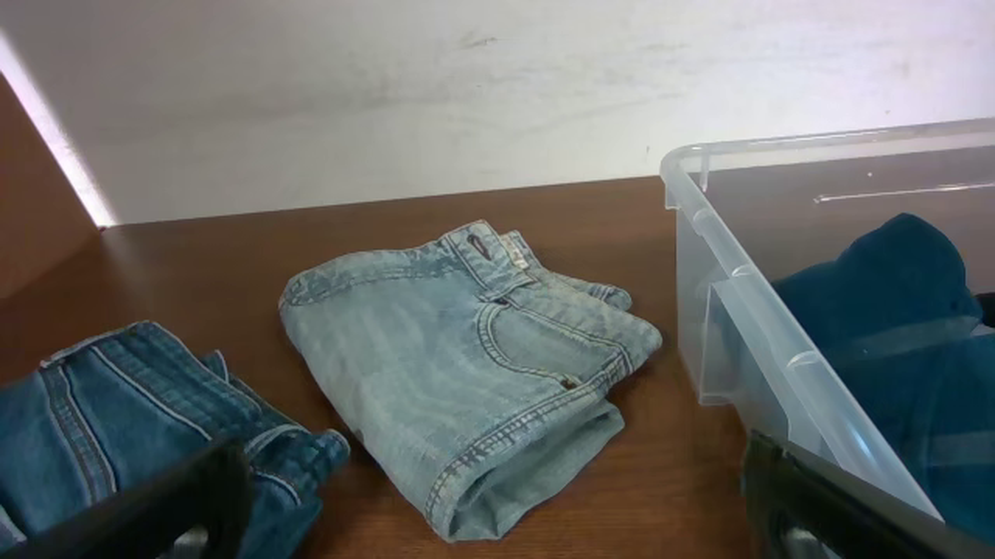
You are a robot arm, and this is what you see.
**Question:** Which way must you shift to be aligned with the denim at (468, 348): left or right?
**Answer:** left

**Question:** Teleop check — nudging the hand 8.8 cm forward, would it still be short of the denim at (468, 348)? Reply YES or NO.
**Answer:** YES.

